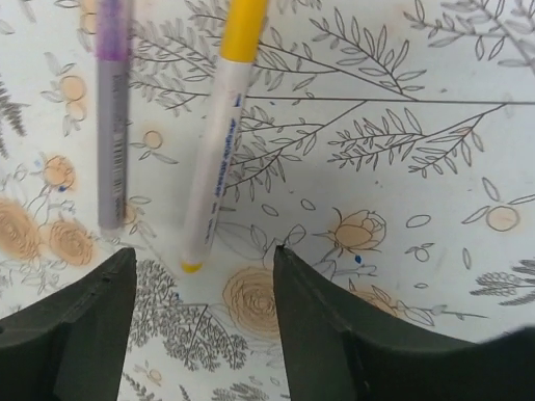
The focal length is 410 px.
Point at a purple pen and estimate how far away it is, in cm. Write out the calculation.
Position in the image: (113, 129)
Edges: (98, 91), (128, 91)
Size in pixels = 128 - 98 = 30 px
True size ≈ 1.2 cm
Depth = focal length × true size / size in pixels = 410 × 1.2 / 30 = 16.4 cm
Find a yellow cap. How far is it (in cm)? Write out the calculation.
Position in the image: (245, 9)
Edges: (229, 8), (265, 15)
Size in pixels = √((265 - 229)² + (15 - 8)²) = 37 px
True size ≈ 1.2 cm
Depth = focal length × true size / size in pixels = 410 × 1.2 / 37 = 13.3 cm
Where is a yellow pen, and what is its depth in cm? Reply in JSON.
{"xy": [219, 139], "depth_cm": 15.1}
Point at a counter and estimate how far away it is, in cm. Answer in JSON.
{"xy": [437, 181], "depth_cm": 13.9}
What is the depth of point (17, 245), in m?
0.23
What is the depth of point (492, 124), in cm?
12.6
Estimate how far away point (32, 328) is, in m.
0.08
